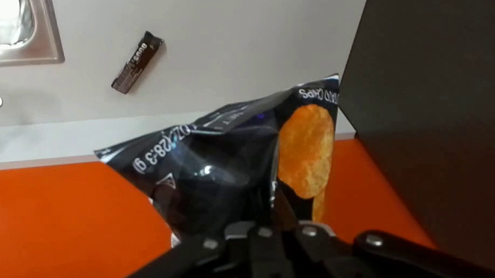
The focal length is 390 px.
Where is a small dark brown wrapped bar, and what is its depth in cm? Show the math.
Position in the image: (138, 62)
Opposite edges: (118, 91), (155, 36)
Apparent size = sqrt((155 - 118)^2 + (91 - 36)^2) = 66 px
Real size ≈ 12.3 cm
Depth = focal length * real size / apparent size = 390 * 12.3 / 66 = 72.7 cm
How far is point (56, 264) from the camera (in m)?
0.575
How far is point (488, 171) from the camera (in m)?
0.515
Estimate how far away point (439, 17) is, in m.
0.556
